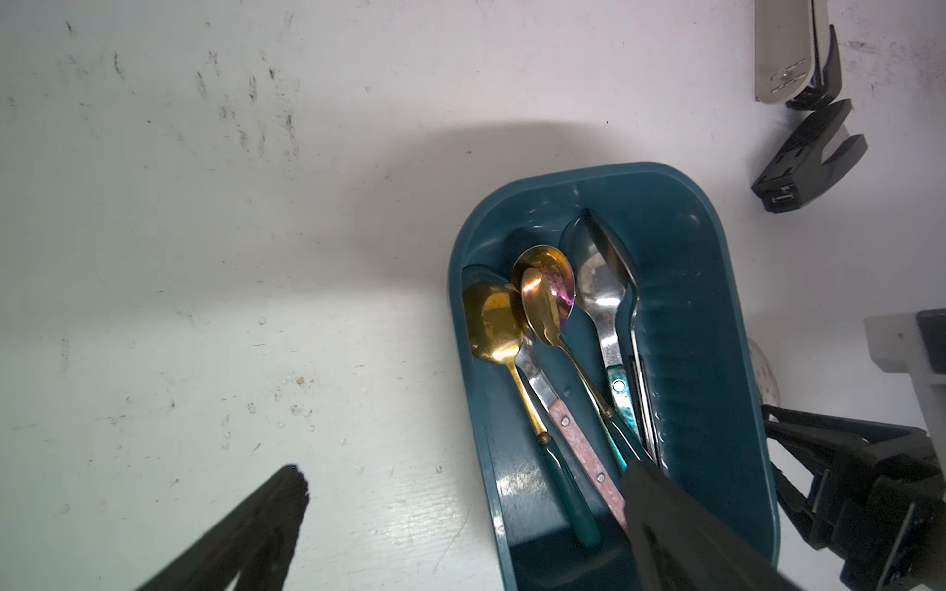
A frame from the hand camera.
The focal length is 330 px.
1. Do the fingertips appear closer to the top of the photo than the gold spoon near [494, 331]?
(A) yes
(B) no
B
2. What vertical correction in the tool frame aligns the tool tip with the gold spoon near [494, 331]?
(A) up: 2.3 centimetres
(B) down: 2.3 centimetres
B
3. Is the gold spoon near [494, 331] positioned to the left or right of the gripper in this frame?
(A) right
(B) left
A
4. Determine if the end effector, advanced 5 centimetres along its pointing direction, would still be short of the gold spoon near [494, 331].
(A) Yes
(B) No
A
